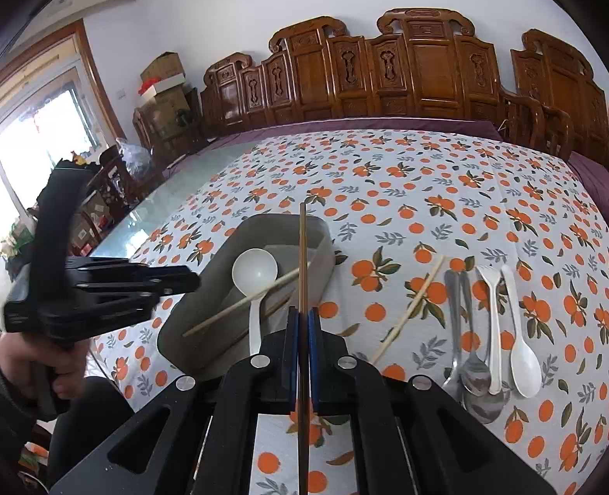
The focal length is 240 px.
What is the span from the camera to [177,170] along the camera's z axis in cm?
131.5

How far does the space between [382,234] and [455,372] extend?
19.3 centimetres

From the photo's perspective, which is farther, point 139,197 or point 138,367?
point 139,197

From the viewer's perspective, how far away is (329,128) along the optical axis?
1.091 meters

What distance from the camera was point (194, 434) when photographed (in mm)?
50

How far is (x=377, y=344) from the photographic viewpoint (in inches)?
7.85

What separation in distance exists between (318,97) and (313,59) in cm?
25.6

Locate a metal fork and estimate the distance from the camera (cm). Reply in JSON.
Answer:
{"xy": [454, 324], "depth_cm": 18.7}

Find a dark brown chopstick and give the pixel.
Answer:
(302, 258)

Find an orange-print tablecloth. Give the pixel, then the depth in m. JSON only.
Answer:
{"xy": [440, 181], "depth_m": 0.357}

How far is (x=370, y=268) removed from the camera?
0.266m

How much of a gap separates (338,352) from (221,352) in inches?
7.49

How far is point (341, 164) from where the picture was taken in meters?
0.480

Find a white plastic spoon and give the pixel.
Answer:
[522, 344]

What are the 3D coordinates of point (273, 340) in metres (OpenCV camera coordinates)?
(-0.013, 0.038, 0.093)

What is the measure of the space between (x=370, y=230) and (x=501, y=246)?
0.183 m

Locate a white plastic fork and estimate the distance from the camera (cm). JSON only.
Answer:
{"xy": [493, 305], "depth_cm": 17.1}

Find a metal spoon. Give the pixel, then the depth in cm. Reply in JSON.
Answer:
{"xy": [473, 355], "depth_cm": 15.8}

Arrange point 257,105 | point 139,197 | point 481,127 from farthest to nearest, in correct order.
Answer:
point 257,105 → point 139,197 → point 481,127

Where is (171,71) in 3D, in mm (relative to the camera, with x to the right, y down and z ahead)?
(-1164, -1574, 1440)

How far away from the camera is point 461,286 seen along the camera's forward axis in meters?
0.212

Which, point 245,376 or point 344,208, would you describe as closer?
point 245,376

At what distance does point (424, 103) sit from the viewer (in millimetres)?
942
